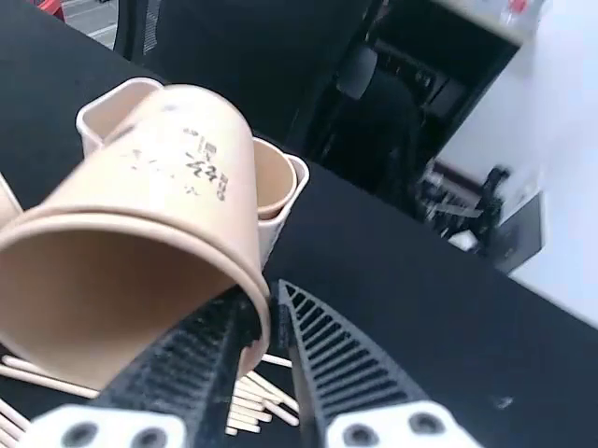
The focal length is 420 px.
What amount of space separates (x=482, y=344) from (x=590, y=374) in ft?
0.414

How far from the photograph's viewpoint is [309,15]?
0.693 metres

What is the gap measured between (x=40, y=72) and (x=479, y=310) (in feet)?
1.819

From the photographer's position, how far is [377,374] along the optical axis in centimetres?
9.1

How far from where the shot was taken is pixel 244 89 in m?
0.803

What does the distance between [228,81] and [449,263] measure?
1.761ft

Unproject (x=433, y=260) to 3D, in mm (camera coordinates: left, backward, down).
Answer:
(-155, -475, 48)

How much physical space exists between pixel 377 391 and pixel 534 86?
4.958 ft

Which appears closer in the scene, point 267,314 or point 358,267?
point 267,314

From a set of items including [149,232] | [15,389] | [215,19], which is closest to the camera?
[149,232]

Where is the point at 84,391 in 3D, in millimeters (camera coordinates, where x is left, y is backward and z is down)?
(152, -308, 126)

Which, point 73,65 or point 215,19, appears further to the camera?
point 215,19

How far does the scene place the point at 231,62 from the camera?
778mm

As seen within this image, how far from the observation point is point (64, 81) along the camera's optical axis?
0.487m

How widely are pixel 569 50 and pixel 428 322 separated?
1.214 meters

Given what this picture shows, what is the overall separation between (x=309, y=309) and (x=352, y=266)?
0.332m

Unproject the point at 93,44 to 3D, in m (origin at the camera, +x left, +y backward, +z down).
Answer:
(0.253, -0.538, -0.220)

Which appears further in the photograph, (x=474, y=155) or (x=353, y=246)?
(x=474, y=155)

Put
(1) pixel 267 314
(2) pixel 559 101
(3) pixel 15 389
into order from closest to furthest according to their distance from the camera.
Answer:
(1) pixel 267 314
(3) pixel 15 389
(2) pixel 559 101

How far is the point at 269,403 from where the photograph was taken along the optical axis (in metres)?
0.341

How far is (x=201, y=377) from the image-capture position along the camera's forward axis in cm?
9.1

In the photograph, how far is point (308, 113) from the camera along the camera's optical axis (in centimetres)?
80.8

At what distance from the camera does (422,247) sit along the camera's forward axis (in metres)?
0.482
